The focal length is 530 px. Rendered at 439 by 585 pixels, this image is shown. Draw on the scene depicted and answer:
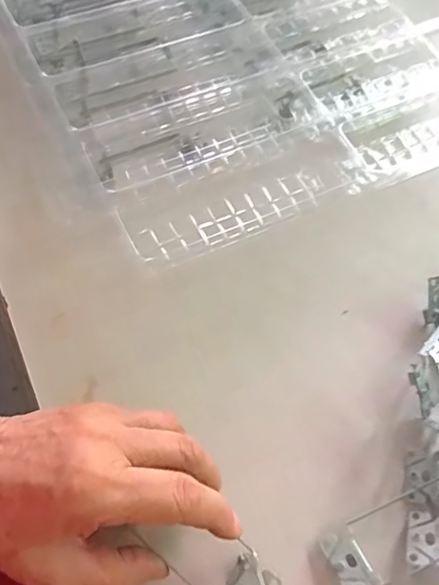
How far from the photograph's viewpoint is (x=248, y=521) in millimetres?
322

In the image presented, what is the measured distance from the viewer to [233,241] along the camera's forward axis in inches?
14.39

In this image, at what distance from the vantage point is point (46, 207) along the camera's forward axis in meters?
0.380

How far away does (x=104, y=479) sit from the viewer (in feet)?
0.788

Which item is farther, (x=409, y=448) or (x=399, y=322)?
(x=399, y=322)

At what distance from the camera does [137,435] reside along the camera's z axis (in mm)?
266

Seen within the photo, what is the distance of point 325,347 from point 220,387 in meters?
0.078

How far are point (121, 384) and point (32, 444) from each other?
91 mm

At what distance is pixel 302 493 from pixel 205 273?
0.150m

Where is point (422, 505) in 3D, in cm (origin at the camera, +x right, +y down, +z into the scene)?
(11.8, 12.7, 33.5)

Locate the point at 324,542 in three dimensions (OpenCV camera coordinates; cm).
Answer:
(5.9, 14.5, 31.6)

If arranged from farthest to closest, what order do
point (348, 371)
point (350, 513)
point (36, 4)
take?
point (36, 4), point (348, 371), point (350, 513)

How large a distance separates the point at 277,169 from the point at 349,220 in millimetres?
66

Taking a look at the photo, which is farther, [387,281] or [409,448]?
[387,281]

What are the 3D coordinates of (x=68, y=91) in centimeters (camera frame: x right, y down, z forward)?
(-11.5, -15.2, 38.8)

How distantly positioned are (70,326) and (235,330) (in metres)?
0.110

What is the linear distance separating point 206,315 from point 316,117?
17.9cm

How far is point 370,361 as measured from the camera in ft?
1.240

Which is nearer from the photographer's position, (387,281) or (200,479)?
(200,479)

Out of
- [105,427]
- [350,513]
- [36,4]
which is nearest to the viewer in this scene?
[105,427]

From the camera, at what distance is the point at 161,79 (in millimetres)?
412

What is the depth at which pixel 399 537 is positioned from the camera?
0.328 metres

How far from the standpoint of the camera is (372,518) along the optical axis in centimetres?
33.1
